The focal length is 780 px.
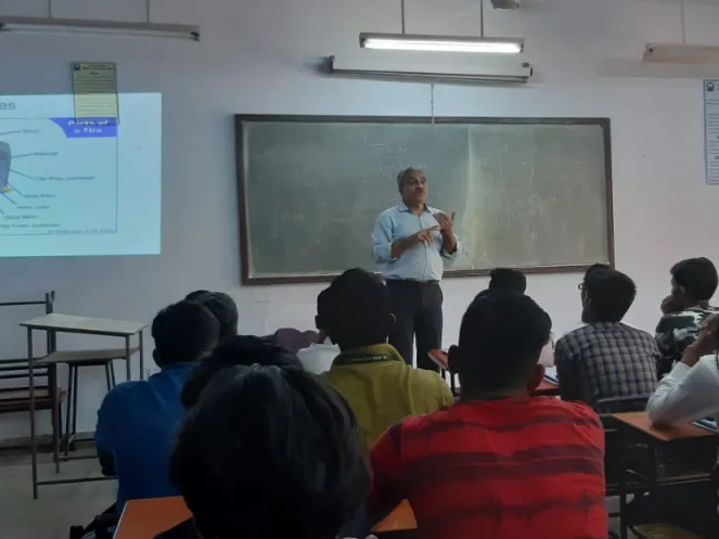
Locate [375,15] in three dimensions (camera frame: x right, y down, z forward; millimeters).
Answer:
(115, -1754, 5390)

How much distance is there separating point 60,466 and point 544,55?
420 cm

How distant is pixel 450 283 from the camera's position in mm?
5474

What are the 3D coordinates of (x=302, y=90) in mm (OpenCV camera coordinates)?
(-384, -1205, 5285)

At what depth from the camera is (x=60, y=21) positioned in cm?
464

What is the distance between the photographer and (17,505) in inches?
155

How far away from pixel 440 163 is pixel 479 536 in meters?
4.22

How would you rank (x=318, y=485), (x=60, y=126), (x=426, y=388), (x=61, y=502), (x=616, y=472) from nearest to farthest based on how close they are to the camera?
(x=318, y=485)
(x=426, y=388)
(x=616, y=472)
(x=61, y=502)
(x=60, y=126)

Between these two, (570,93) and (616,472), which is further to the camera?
(570,93)

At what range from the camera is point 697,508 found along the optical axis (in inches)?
111

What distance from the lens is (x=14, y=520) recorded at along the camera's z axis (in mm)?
3726

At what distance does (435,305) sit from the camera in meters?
4.79

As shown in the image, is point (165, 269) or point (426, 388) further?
point (165, 269)

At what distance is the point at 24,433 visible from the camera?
5.09 meters

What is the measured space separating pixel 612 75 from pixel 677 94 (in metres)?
0.56

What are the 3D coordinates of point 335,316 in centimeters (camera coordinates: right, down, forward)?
(-6, 13, 213)

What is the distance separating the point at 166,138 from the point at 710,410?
3.95 meters

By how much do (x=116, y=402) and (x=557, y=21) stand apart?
15.0 ft

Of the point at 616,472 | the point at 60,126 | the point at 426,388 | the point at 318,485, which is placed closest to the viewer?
the point at 318,485

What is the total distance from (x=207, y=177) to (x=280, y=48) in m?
1.00

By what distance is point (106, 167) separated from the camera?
509cm

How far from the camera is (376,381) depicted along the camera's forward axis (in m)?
1.96

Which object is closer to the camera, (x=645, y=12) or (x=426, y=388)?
(x=426, y=388)
